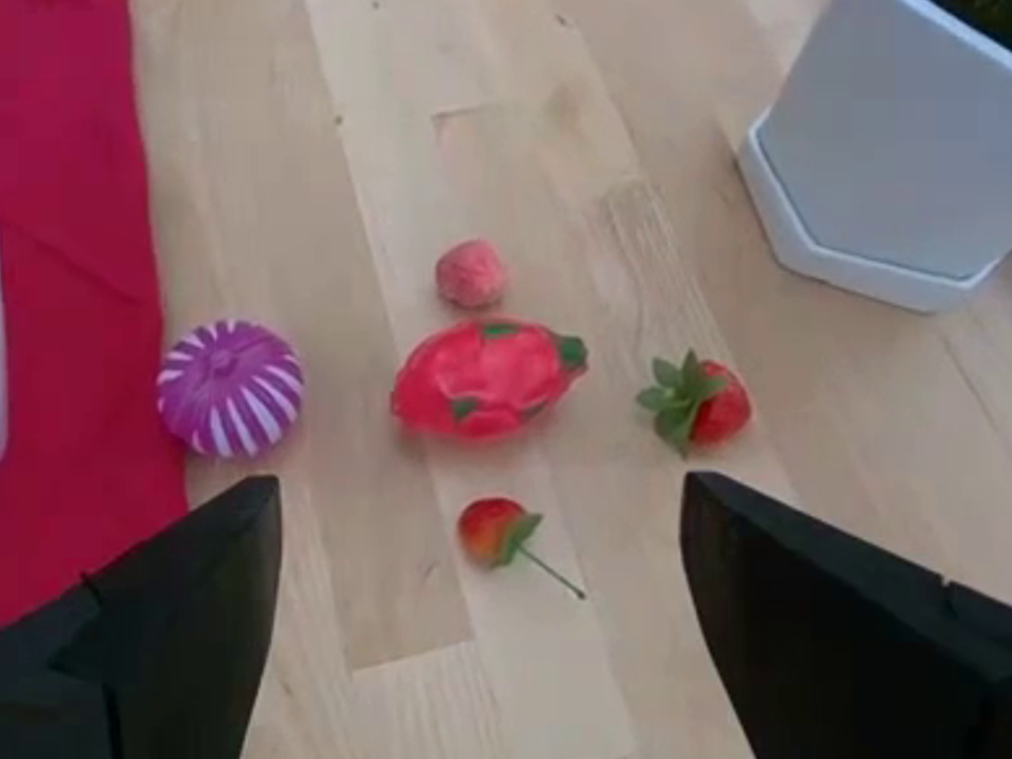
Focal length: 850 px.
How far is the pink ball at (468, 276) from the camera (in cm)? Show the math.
Actual size ~ 3.0 cm
Edges: (436, 276), (507, 276)
Size in pixels = 507 - 436 = 71 px
Depth = focal length * actual size / size in pixels = 850 * 3.0 / 71 = 35.9 cm
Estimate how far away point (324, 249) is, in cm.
38.7
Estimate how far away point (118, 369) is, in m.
0.35
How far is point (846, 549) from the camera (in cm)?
8.0
